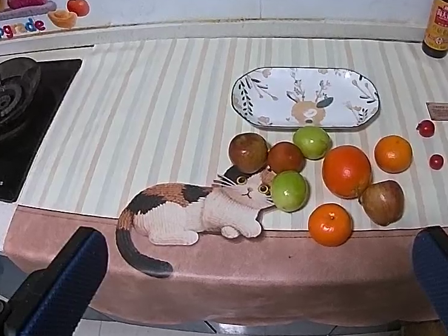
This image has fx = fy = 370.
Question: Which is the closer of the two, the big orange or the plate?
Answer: the big orange

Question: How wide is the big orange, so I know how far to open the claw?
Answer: approximately 77 mm

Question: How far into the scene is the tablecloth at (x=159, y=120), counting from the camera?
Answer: approximately 691 mm

